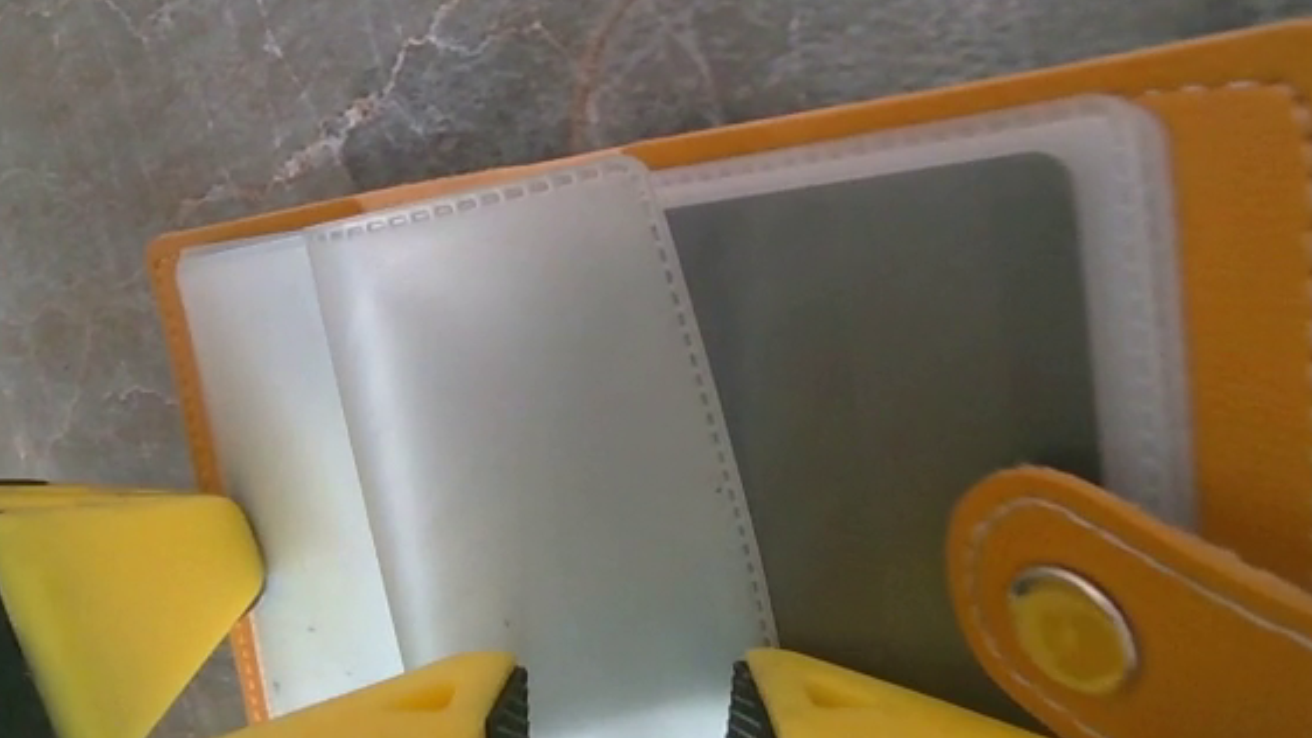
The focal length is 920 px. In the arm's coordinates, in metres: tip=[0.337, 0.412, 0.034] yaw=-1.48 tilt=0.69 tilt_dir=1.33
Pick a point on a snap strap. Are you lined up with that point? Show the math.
Snap strap: at (1133, 636)
Spot straight below the gripper: (675, 654)
Offset right in the picture ≈ 0.044 m
Offset up in the picture ≈ 0.022 m
Picture right, in the arm's axes = (cos(yaw), sin(yaw)) = (cos(-1.48), sin(-1.48)) = (0.091, -0.996)
Picture up, in the arm's axes = (-sin(yaw), cos(yaw)) = (0.996, 0.091)
Move = offset right × picture right + offset up × picture up = 0.044 × (0.091, -0.996) + 0.022 × (0.996, 0.091) = (0.026, -0.042) m
Goal = tip + move = (0.337, 0.412) + (0.026, -0.042) = (0.363, 0.370) m
Length of the move = √(0.026² + (-0.042)²) = 0.049 m
Lined up (within 0.02 m)? 0.049 ≥ 0.02, so no
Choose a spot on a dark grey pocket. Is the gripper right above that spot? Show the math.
Dark grey pocket: at (888, 400)
Spot straight below the gripper: (675, 654)
Offset right in the picture ≈ 0.022 m
Offset up in the picture ≈ 0.033 m
Picture right, in the arm's axes = (cos(yaw), sin(yaw)) = (cos(-1.48), sin(-1.48)) = (0.091, -0.996)
Picture up, in the arm's axes = (-sin(yaw), cos(yaw)) = (0.996, 0.091)
Move = offset right × picture right + offset up × picture up = 0.022 × (0.091, -0.996) + 0.033 × (0.996, 0.091) = (0.035, -0.019) m
Goal = tip + move = (0.337, 0.412) + (0.035, -0.019) = (0.372, 0.393) m
Length of the move = √(0.035² + (-0.019)²) = 0.040 m
Lined up (within 0.02 m)? 0.040 ≥ 0.02, so no
